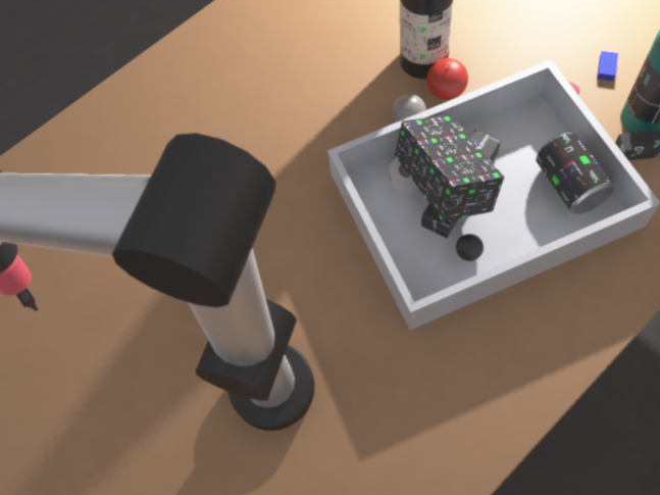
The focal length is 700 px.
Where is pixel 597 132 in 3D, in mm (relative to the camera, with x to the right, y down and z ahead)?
(413, -178, 1079)

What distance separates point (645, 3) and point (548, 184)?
43.8cm

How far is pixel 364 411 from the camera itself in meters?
0.998

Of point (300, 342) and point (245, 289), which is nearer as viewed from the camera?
point (245, 289)

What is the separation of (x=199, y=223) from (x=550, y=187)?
77.8 centimetres

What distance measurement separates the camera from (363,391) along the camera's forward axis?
1.011m

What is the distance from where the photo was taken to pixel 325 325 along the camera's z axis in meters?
1.060

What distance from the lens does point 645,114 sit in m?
1.105

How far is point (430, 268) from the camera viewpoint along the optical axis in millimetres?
1081

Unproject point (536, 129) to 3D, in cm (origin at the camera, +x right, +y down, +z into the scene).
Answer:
(34.7, -19.9, 117.5)

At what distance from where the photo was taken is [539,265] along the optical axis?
40.70 inches

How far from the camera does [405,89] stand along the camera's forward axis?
1.239m

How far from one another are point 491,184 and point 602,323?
25.9cm

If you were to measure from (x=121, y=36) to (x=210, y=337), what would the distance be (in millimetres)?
1940

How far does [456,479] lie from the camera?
94.8cm

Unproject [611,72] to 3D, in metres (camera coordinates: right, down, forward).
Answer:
(0.482, -0.299, 1.195)

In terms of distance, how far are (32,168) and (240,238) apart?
87.0 centimetres

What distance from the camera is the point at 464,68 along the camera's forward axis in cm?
118.0

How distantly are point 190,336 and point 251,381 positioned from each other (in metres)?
0.307

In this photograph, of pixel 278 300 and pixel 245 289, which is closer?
pixel 245 289
